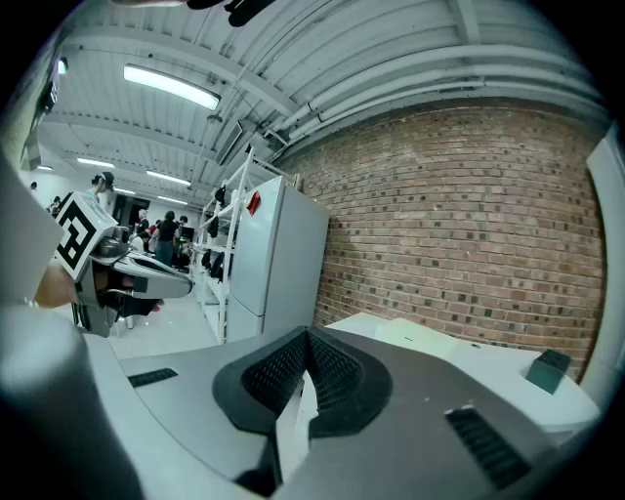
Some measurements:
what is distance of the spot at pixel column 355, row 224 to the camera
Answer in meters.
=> 1.100 meters.
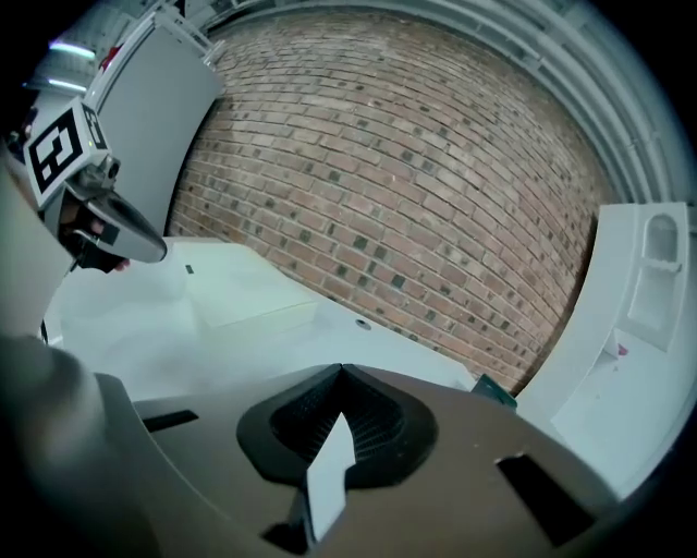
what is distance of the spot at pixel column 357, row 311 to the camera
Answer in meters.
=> 0.599 meters.
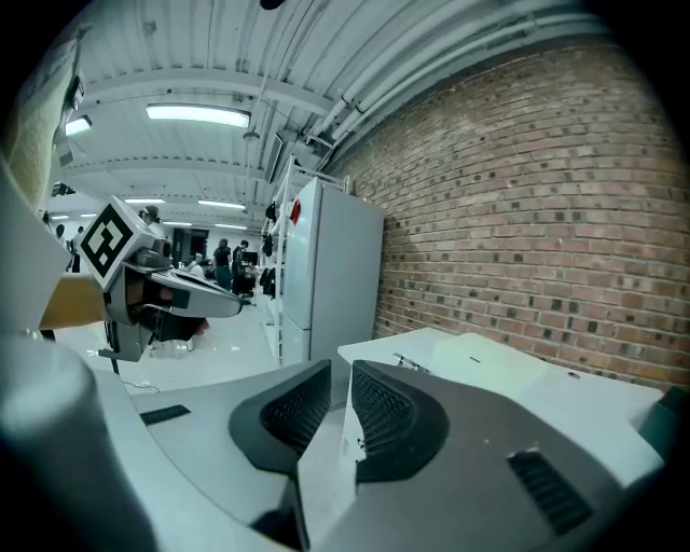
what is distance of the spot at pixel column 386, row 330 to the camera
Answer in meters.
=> 1.122 meters.
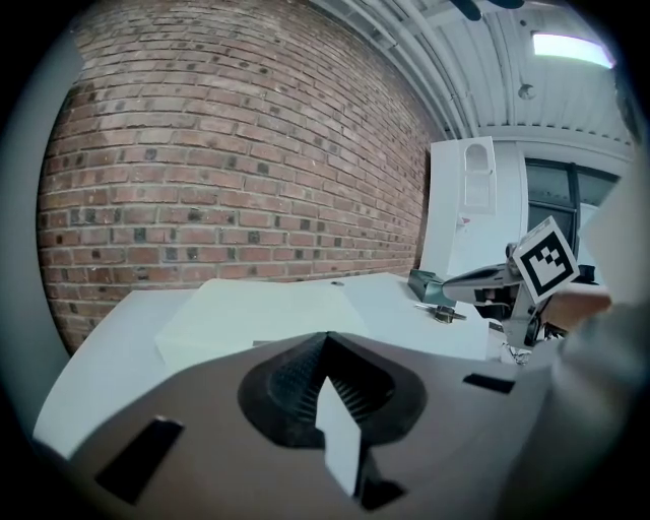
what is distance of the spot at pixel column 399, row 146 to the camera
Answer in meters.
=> 0.854 meters.
